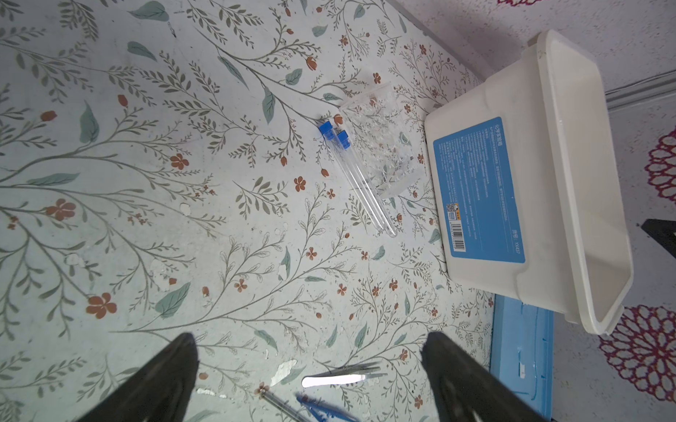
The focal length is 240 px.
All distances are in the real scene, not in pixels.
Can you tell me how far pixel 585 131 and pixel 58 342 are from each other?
0.696 meters

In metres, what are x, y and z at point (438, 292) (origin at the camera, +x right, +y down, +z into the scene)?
(0.165, 0.128, 0.429)

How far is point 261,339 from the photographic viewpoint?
250mm

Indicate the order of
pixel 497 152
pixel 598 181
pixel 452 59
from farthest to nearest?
pixel 452 59
pixel 598 181
pixel 497 152

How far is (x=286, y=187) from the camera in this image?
0.916 feet

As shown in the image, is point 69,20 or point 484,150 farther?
point 484,150

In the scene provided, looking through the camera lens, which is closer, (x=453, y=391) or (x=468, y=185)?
(x=453, y=391)

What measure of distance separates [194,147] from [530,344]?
74.7 cm

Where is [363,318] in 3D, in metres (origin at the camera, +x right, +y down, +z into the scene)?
(0.032, 0.134, 0.331)

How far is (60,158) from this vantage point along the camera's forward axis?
0.551 ft

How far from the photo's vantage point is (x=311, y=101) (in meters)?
0.308

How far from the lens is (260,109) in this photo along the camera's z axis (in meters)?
0.267

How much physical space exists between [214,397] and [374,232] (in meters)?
0.251

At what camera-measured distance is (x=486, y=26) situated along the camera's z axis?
1.671 feet

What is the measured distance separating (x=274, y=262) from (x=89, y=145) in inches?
7.39

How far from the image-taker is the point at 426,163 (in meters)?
0.438

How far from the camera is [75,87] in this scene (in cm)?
17.6

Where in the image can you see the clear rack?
(382,142)
